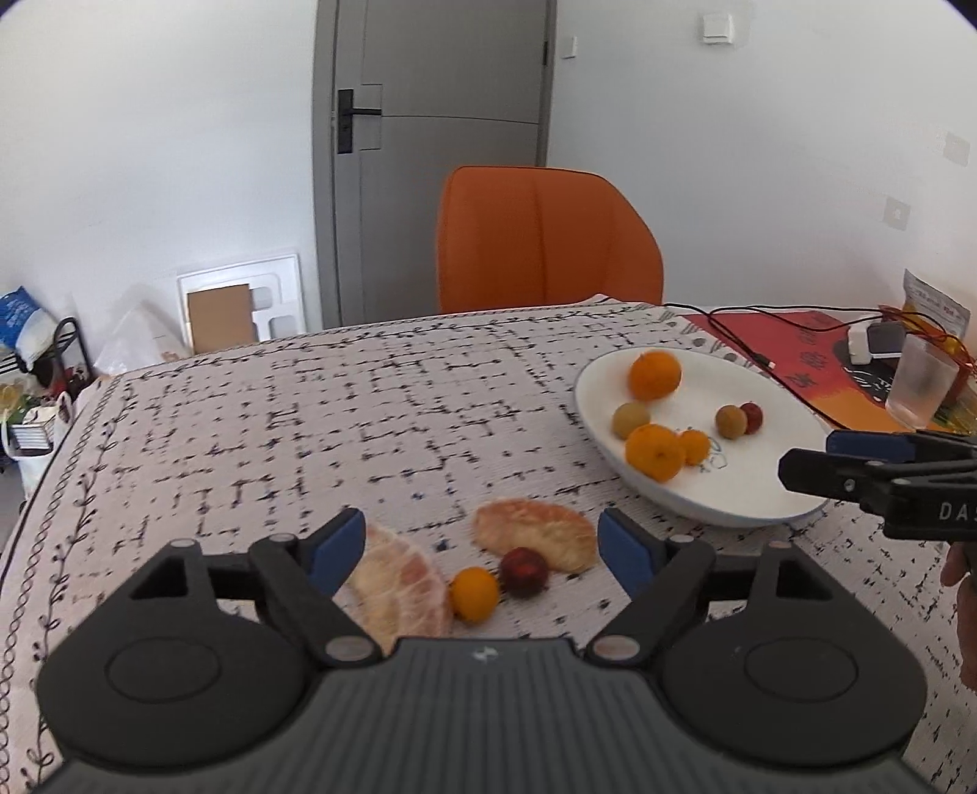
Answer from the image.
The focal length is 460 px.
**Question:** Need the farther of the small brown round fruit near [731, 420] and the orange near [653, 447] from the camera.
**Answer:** The small brown round fruit

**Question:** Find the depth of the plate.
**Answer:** About 10.8 inches

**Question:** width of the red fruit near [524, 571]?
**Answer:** About 0.9 inches

